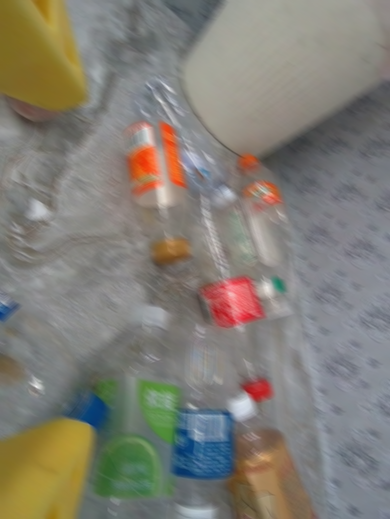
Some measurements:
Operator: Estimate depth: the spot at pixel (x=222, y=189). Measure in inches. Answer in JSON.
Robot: {"result_in": 16.2}
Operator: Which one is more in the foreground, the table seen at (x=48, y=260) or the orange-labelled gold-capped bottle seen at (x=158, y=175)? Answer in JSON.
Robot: {"result": "table"}
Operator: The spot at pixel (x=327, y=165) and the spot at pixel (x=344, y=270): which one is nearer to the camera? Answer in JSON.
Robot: {"result": "spot at pixel (x=344, y=270)"}
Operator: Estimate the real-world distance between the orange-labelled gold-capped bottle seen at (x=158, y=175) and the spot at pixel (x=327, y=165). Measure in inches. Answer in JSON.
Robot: {"result_in": 16.5}
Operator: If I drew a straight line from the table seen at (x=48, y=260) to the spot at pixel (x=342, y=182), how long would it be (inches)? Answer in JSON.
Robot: {"result_in": 20.2}
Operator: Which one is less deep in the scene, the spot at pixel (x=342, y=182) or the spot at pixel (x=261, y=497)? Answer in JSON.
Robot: {"result": "spot at pixel (x=261, y=497)"}
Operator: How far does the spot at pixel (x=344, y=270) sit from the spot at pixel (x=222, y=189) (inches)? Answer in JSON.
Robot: {"result_in": 10.0}
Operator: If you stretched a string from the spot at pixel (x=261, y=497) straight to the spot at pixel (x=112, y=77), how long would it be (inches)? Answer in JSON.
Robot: {"result_in": 19.6}
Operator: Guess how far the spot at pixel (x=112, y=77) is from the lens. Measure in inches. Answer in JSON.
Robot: {"result_in": 16.3}
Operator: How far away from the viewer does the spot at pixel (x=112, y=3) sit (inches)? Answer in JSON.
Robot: {"result_in": 18.7}
